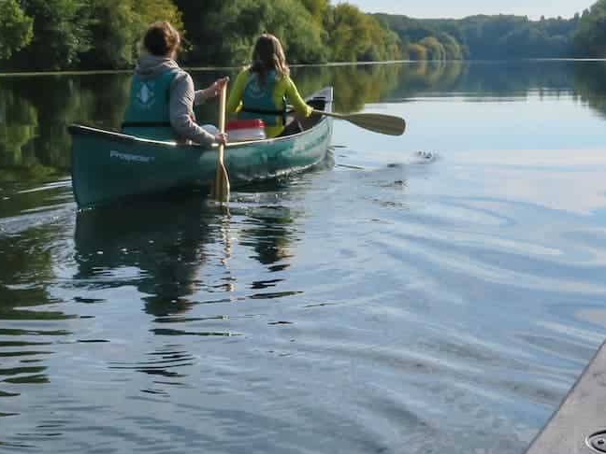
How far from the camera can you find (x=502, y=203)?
10252 mm

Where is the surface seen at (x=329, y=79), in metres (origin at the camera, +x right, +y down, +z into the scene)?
(1.24, -6.50, 48.84)

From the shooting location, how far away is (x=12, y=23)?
4028 cm

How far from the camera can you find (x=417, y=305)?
616cm

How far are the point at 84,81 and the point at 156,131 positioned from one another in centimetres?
3566

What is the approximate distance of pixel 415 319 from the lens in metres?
5.84

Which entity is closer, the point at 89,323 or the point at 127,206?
the point at 89,323

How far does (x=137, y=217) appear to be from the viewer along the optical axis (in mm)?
9584

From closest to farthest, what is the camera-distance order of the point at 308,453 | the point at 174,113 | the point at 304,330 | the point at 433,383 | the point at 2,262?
the point at 308,453, the point at 433,383, the point at 304,330, the point at 2,262, the point at 174,113

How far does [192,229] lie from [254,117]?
3341mm

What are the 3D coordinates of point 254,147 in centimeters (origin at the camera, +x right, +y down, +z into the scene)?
(-46, -78, 1095)

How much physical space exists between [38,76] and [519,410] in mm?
48915

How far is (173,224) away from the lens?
9314 millimetres

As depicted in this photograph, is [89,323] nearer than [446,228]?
Yes

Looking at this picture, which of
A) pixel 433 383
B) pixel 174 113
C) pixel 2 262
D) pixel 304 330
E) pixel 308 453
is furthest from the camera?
pixel 174 113

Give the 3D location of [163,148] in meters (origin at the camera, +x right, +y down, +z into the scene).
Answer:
(-1.19, -0.67, 9.59)

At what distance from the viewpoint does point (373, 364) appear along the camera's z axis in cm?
503

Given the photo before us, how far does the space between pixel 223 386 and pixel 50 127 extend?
1651cm

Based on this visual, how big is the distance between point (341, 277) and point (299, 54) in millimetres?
69655

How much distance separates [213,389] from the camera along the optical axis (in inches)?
187

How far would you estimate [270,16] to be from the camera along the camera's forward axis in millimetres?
69353

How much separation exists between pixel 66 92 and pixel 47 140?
17.7m

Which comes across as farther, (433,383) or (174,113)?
(174,113)
